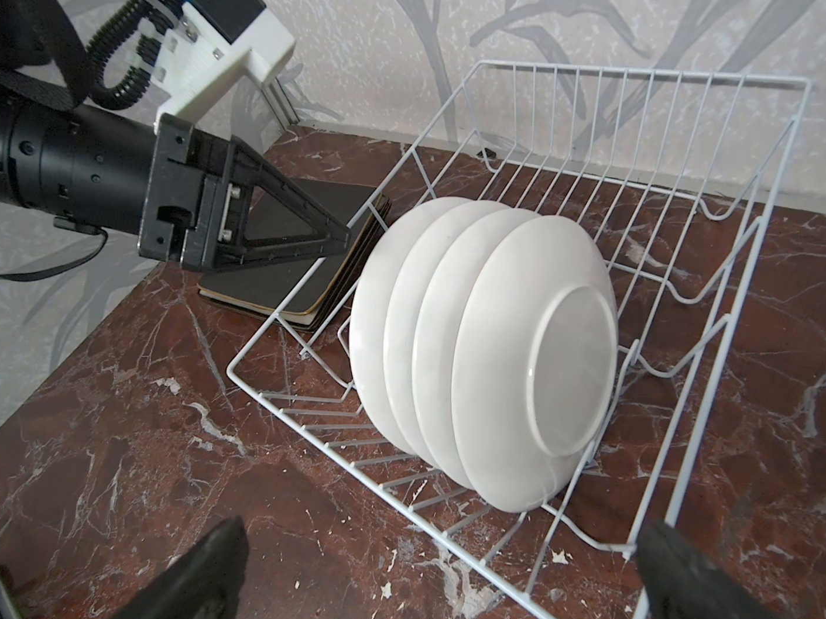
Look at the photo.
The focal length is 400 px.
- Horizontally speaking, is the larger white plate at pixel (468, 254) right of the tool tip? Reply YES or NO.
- YES
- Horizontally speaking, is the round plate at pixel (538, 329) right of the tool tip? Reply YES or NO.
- YES
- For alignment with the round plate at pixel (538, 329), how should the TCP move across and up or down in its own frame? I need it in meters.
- It's 0.066 m right and 0.031 m down.
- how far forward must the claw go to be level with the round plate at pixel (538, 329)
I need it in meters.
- It's 0.150 m.
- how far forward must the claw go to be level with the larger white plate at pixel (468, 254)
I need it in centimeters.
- Roughly 17.6 cm ahead of the tips.
